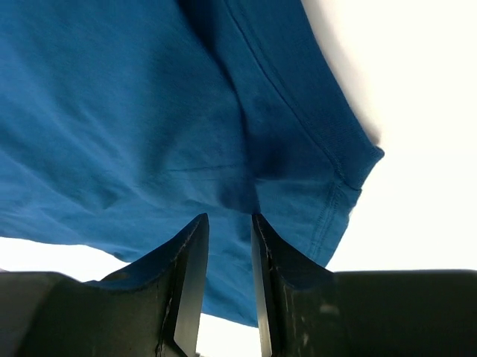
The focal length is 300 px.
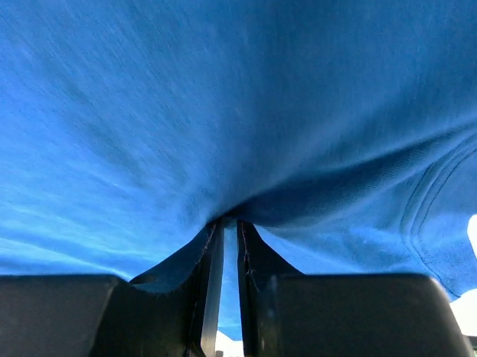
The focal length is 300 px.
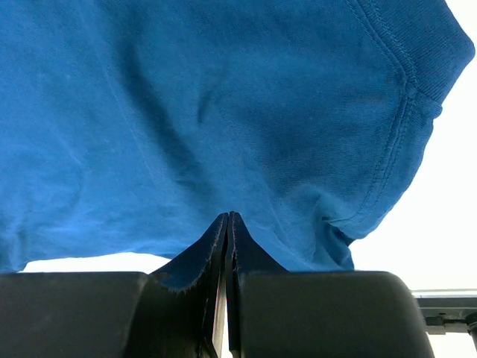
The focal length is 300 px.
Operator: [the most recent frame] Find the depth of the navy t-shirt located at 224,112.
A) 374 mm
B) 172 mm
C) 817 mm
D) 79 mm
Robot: B) 172 mm
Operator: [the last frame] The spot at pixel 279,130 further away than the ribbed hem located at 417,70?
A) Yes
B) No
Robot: A) Yes
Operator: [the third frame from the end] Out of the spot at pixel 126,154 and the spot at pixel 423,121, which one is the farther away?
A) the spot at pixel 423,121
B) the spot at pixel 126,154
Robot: B) the spot at pixel 126,154
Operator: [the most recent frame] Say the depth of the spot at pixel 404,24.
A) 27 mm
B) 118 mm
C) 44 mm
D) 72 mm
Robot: B) 118 mm
